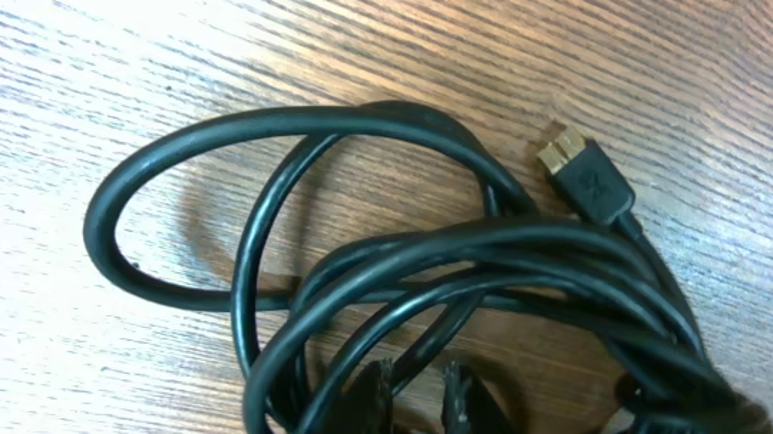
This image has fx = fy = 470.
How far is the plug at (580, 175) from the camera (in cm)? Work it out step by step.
Physical size: about 1.5 cm
Opposite edges: (559, 192), (606, 156)
Apparent size = sqrt((606 - 559)^2 + (192 - 156)^2) = 59 px
Distance from the camera = focal length * physical size / apparent size = 470 * 1.5 / 59 = 11.9 cm
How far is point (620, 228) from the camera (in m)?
0.12
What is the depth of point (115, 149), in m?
0.11
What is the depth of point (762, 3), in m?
0.12
